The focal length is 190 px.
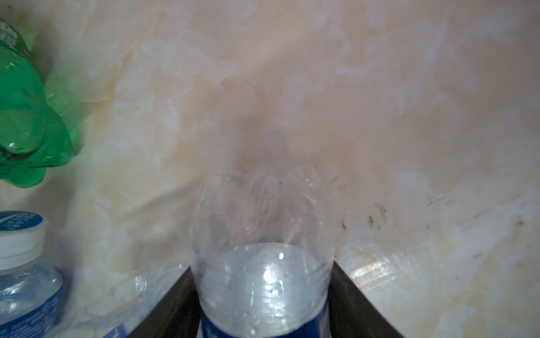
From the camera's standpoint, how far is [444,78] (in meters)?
0.103

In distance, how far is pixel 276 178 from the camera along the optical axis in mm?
118

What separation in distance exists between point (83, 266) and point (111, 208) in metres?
0.048

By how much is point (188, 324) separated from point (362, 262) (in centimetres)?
9.5

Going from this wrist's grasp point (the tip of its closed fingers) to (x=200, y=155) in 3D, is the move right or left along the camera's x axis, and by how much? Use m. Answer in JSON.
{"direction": "left", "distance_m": 0.040}

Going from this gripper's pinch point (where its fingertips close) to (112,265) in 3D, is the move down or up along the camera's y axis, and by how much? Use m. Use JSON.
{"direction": "down", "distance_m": 0.021}

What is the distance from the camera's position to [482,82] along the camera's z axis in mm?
101

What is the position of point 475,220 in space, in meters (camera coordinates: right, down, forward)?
(0.114, 0.030, 0.101)

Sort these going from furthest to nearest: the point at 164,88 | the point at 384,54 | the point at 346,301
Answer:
1. the point at 164,88
2. the point at 384,54
3. the point at 346,301

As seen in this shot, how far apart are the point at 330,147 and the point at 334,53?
5.2cm

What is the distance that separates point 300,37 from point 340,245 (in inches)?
4.73

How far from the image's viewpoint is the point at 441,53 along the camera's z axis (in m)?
0.104

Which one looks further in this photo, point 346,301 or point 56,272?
point 56,272

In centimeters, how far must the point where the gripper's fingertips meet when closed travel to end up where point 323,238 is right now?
4.2

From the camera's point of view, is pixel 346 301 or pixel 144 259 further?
pixel 144 259

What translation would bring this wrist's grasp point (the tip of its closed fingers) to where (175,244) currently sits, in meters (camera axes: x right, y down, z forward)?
(-0.058, 0.003, 0.035)

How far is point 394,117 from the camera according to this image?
0.352 ft

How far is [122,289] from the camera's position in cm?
13.5

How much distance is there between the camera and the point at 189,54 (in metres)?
0.129

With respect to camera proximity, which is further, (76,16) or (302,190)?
(76,16)

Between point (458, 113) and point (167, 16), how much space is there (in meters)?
0.189

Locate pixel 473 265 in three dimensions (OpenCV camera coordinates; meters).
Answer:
(0.113, 0.052, 0.101)

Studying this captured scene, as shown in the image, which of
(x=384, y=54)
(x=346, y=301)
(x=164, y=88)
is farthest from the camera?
(x=164, y=88)

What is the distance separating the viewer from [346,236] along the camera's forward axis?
0.111 meters

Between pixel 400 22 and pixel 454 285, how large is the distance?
139 mm

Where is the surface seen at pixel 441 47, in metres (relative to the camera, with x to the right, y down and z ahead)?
(0.099, -0.058, 0.104)

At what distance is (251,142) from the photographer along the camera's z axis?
121mm
